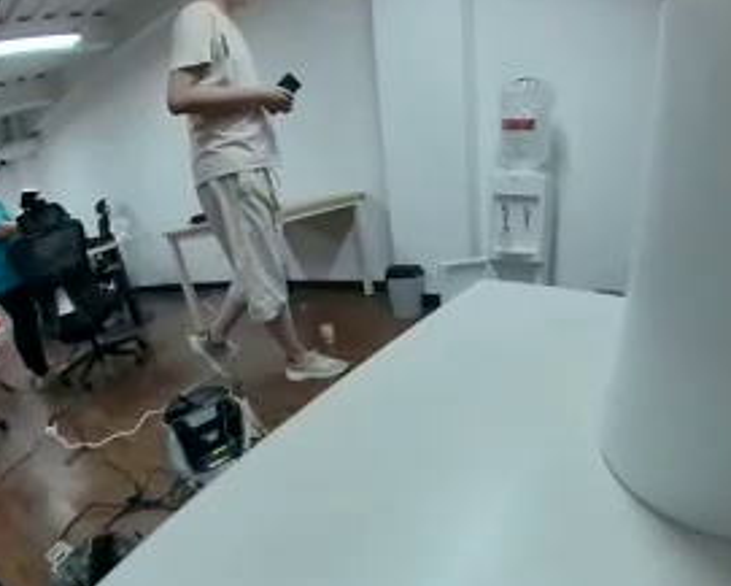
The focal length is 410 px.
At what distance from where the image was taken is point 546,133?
2.04 m

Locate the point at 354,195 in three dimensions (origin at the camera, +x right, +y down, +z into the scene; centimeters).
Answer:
(-8.2, -68.2, 304.4)

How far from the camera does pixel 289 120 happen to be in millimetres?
3272

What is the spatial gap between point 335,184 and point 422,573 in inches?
127.40

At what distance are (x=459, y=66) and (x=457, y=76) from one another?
62 millimetres

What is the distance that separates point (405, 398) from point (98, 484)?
1.85 m

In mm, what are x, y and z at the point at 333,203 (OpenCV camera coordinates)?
(-217, -588, 2871)

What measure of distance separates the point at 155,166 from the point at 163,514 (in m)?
3.80

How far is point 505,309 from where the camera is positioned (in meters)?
0.42

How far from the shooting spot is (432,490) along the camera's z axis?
184mm

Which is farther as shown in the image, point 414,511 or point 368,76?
point 368,76

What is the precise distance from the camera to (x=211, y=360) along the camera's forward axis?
252.7 cm

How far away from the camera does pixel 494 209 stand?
221.5 centimetres

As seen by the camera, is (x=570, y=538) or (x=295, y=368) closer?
(x=570, y=538)

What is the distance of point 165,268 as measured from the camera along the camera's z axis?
191.04 inches

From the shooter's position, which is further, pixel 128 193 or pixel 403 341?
pixel 128 193

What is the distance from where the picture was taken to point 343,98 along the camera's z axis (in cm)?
298.5

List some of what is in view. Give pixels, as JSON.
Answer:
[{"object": "person", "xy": [238, 112]}]
